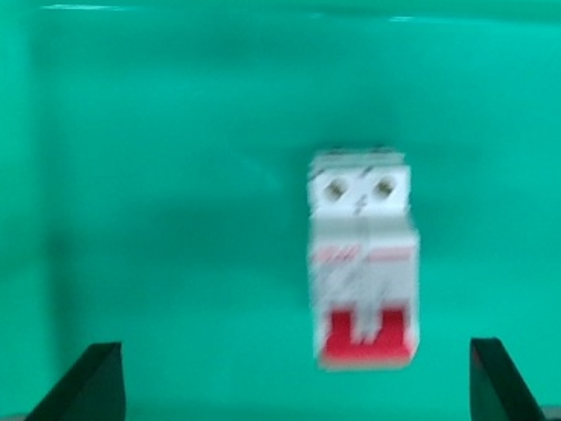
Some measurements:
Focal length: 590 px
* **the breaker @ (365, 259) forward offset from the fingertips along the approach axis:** 3.6 cm
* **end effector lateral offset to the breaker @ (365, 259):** 2.1 cm to the right
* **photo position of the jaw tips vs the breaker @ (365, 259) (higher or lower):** lower
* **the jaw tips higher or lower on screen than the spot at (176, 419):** higher
